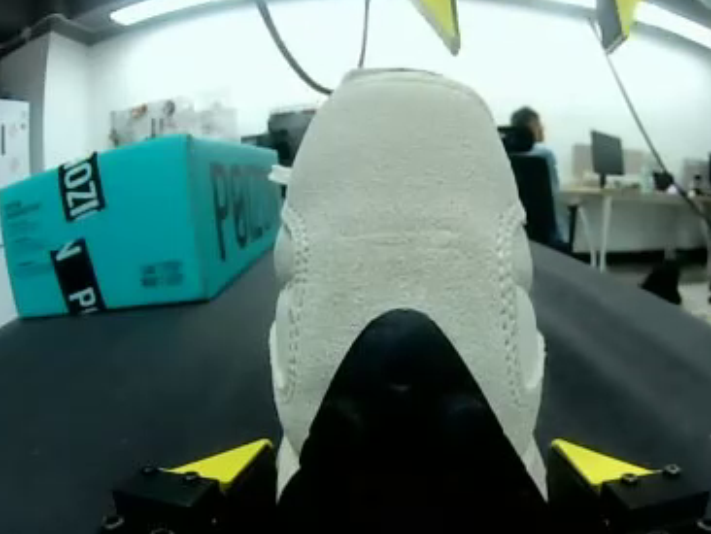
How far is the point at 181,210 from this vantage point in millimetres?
350

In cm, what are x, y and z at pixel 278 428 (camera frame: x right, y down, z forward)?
(-3.5, 6.9, 16.8)

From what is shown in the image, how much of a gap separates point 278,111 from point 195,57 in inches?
42.52

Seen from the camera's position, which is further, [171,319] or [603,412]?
[171,319]

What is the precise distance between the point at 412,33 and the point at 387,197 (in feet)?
11.46

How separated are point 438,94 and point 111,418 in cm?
20.8

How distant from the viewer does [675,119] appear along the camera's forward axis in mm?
2996

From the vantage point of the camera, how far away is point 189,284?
36.7 cm

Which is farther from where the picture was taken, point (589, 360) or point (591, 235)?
point (591, 235)

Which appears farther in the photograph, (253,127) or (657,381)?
(253,127)

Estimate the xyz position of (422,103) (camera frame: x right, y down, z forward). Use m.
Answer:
(0.012, -0.032, 0.076)

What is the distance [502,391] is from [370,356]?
0.03 meters

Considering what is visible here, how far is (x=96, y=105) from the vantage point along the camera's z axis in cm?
310.4

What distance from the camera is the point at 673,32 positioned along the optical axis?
263.4 centimetres

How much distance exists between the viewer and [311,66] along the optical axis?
9.868 feet

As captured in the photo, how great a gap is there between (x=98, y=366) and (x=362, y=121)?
0.873 ft

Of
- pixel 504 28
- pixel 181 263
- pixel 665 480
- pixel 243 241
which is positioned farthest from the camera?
pixel 504 28

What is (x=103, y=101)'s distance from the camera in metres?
3.10

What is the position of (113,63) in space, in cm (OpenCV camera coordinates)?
(-233.1, -193.0, 302.7)

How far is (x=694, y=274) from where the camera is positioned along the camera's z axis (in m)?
2.81

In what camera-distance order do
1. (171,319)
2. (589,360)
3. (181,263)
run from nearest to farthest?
(589,360)
(171,319)
(181,263)

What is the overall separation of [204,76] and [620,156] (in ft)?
11.70

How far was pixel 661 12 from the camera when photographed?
7.663 feet
